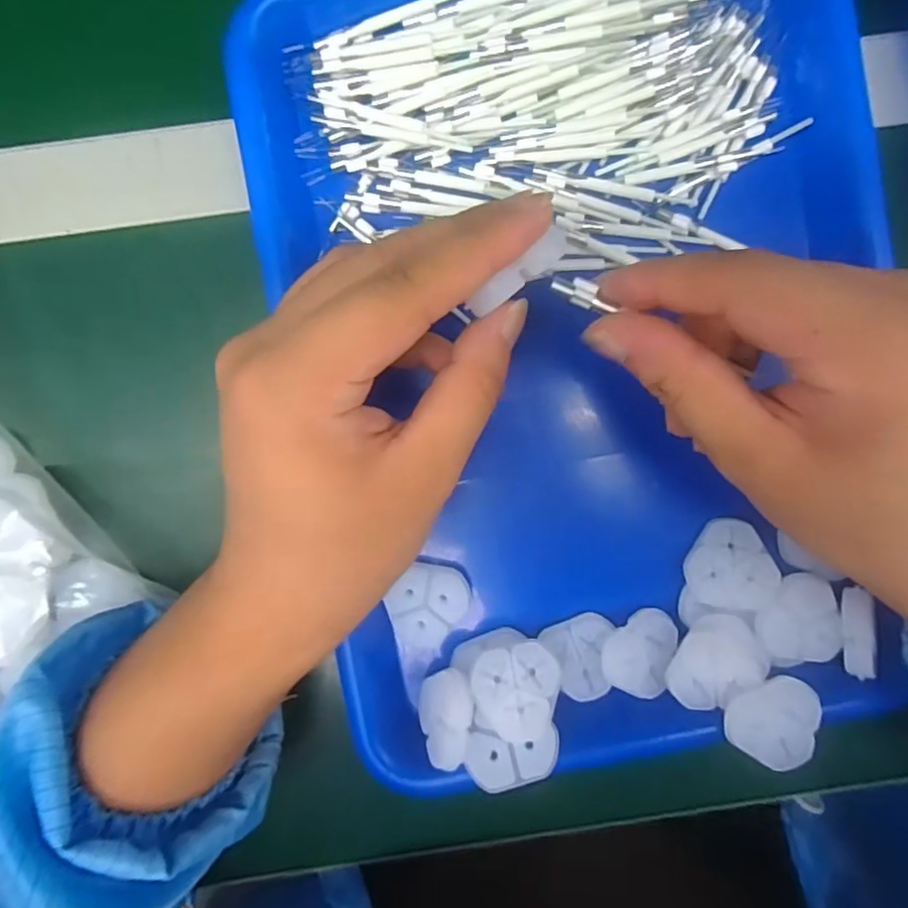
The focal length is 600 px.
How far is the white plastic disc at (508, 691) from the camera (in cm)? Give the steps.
Opposite edges: (525, 638), (524, 743)
Real span ≈ 4.3 cm
Apparent span = √((525 - 524)² + (743 - 638)²) = 105 px
Distance from the camera = focal length · real span / apparent span = 600 · 4.3 / 105 = 24.6 cm
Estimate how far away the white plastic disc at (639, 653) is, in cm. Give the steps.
Opposite edges: (641, 609), (641, 699)
Real span ≈ 3.9 cm
Apparent span = 699 - 609 = 90 px
Distance from the camera = focal length · real span / apparent span = 600 · 3.9 / 90 = 26.0 cm
